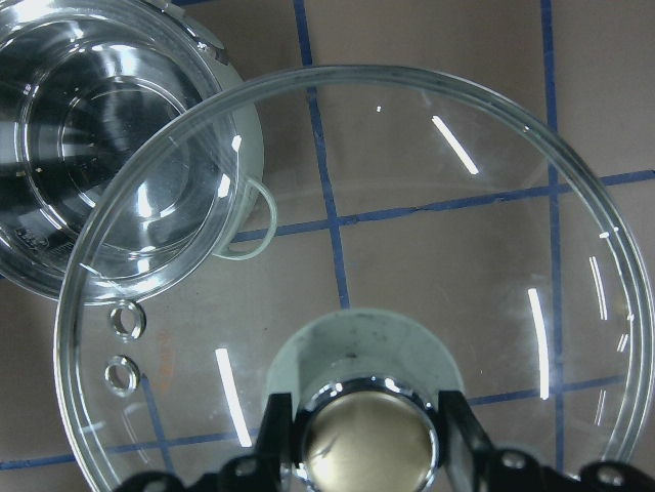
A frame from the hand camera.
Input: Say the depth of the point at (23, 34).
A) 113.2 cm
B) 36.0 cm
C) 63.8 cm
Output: B) 36.0 cm
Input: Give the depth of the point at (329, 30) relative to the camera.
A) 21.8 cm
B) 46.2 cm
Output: B) 46.2 cm
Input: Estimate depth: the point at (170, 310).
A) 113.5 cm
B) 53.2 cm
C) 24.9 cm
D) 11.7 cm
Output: B) 53.2 cm
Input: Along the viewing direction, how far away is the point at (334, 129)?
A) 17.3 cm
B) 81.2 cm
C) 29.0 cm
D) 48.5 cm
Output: D) 48.5 cm
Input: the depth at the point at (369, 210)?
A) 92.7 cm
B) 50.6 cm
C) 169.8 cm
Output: B) 50.6 cm
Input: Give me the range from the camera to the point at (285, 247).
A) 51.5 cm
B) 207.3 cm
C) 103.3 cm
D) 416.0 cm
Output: A) 51.5 cm
